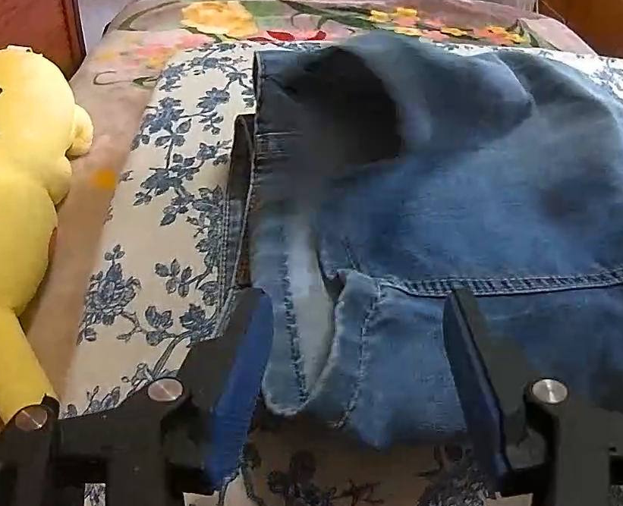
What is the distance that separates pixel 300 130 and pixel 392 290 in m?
0.105

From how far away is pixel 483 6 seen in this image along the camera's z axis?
1.437 metres

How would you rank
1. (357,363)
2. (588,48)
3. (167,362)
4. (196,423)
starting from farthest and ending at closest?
(588,48) → (167,362) → (357,363) → (196,423)

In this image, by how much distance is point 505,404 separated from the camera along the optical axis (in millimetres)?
75

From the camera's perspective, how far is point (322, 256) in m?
0.200

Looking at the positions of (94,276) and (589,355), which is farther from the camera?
(94,276)

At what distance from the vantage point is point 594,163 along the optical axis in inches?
9.14

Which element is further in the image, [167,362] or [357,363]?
[167,362]

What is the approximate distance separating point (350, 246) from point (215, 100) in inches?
8.21

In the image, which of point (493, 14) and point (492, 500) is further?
point (493, 14)

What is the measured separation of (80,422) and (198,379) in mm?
25

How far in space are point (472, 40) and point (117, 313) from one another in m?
1.292

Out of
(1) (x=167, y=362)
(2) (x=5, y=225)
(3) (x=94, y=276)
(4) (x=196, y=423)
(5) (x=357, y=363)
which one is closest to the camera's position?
(4) (x=196, y=423)

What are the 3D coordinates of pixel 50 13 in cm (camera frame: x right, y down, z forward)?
(-65.7, -55.0, 90.8)

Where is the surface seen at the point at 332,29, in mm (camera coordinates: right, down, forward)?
(50, -601, 1172)

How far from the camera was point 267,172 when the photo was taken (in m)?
0.229

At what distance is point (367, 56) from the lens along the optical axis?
0.220 m

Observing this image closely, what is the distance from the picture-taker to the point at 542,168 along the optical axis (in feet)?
0.784

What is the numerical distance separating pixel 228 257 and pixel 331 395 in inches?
4.92

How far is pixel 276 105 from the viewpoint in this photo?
23.9 centimetres

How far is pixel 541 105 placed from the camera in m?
0.262

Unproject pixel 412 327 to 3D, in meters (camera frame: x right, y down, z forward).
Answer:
(0.035, 0.026, 0.160)

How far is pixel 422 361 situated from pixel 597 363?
78mm
